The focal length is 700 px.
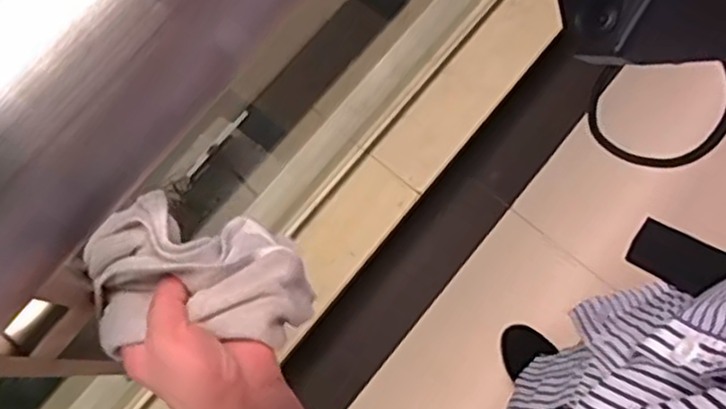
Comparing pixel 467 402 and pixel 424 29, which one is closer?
pixel 424 29

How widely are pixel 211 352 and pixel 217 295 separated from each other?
3.8 cm

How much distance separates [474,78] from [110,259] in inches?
33.21

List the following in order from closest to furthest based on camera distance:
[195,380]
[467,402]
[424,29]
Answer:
[195,380] → [424,29] → [467,402]

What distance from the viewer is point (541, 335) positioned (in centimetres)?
122.2

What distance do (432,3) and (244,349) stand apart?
826 millimetres

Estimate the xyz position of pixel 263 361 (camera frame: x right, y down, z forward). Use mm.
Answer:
(-58, 90, 404)

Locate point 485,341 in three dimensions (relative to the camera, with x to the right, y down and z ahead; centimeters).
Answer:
(21.5, 24.1, 126.2)

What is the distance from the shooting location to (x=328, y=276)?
3.677 feet

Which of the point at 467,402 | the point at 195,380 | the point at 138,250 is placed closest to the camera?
the point at 195,380

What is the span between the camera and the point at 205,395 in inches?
14.69

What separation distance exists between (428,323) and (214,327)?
35.52 inches

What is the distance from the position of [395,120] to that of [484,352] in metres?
0.44

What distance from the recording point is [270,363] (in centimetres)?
40.6

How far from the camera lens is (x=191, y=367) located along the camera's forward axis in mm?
377

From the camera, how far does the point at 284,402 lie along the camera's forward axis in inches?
15.59

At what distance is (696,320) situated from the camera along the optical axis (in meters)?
0.32

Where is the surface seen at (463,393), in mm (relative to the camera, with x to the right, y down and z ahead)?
(174, 330, 1251)

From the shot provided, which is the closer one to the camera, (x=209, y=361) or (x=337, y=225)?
(x=209, y=361)

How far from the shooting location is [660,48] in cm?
19.0

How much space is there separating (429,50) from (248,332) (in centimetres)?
82.9

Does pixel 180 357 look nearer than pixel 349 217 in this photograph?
Yes

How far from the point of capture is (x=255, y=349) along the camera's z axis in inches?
16.02
